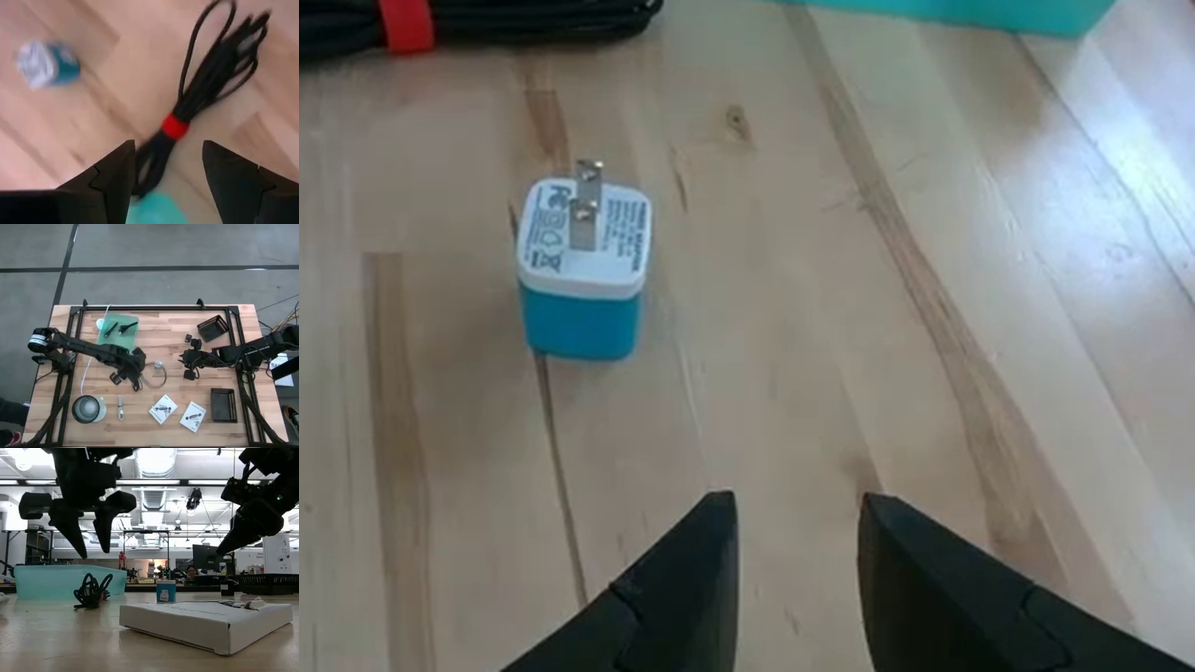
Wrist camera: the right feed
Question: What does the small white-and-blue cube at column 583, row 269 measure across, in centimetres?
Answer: 3.1 centimetres

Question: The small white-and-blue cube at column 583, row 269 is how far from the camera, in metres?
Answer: 0.185 metres

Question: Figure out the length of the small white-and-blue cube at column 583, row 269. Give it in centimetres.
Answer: 5.3 centimetres

